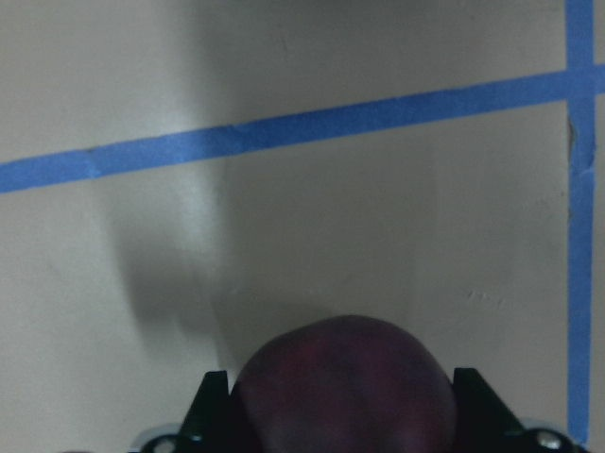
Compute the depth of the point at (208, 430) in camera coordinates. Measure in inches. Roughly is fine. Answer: 5
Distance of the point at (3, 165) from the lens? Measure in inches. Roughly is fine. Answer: 6
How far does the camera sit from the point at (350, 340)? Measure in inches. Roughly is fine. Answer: 6
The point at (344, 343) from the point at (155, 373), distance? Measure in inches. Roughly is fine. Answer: 3
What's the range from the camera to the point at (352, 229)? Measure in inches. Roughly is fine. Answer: 6
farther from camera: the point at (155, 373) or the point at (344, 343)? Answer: point at (155, 373)
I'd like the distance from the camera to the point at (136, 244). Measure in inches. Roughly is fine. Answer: 6
